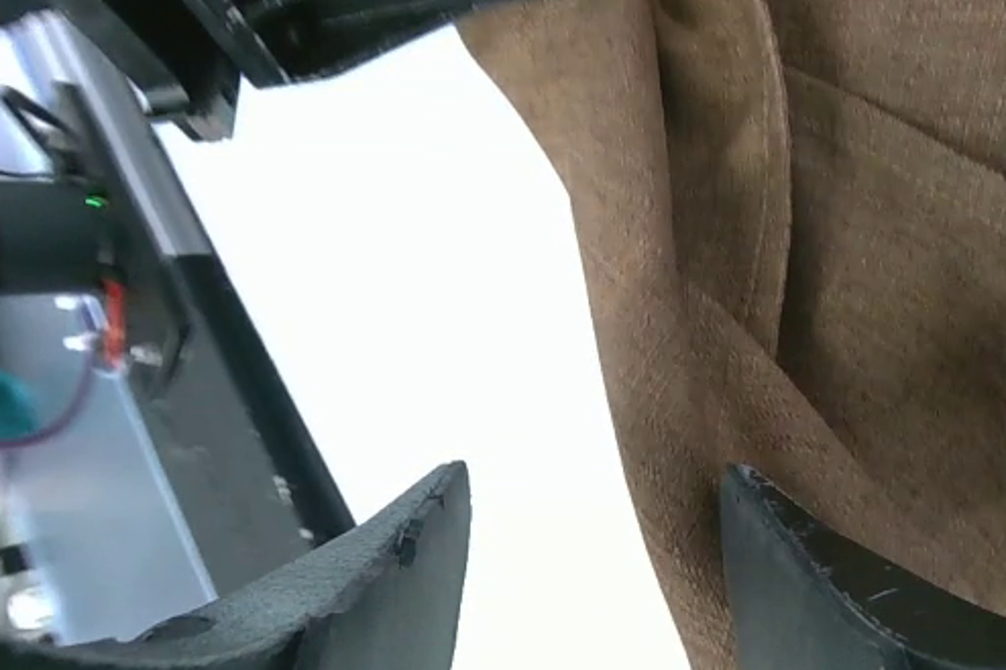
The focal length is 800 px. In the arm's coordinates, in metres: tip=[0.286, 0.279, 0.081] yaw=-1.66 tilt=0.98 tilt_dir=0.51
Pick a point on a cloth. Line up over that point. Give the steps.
Cloth: pixel (897, 155)
Spot straight below the gripper: (638, 467)
Error right in the picture ~ 0.033 m
Error up in the picture ~ 0.062 m
Picture right, in the arm's axes = (cos(yaw), sin(yaw)) = (cos(-1.66), sin(-1.66)) = (-0.089, -0.996)
Picture up, in the arm's axes = (-sin(yaw), cos(yaw)) = (0.996, -0.089)
Move = error right * picture right + error up * picture up = 0.033 * (-0.089, -0.996) + 0.062 * (0.996, -0.089) = (0.059, -0.038) m
New position = tip + move = (0.286, 0.279) + (0.059, -0.038) = (0.345, 0.241) m
Distance to move = sqrt(0.059**2 + (-0.038)**2) = 0.070 m
Lined up before the move (within 0.02 m)? 0.070 >= 0.02, so no
